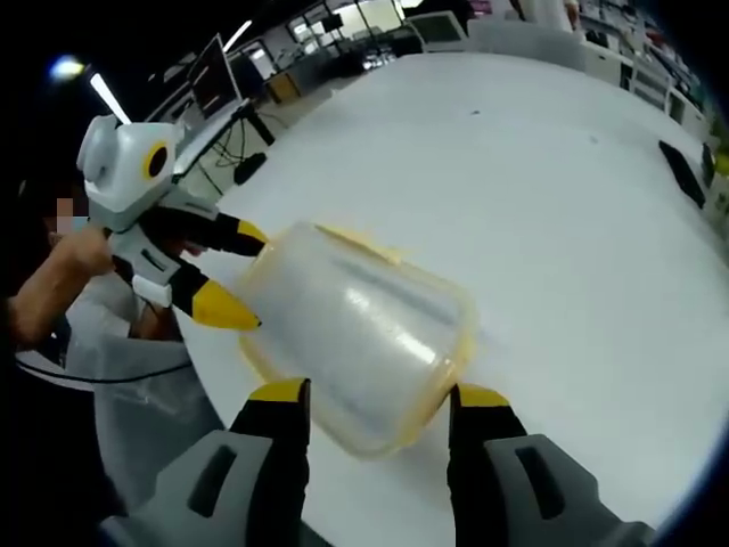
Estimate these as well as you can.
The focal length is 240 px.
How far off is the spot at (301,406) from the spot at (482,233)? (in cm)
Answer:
Roughly 20.6 centimeters.
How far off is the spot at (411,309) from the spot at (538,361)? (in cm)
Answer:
Roughly 10.9 centimeters.
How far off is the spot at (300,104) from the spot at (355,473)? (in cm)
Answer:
Roughly 450.8 centimeters.
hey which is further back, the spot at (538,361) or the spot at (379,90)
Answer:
The spot at (379,90) is the more distant one.
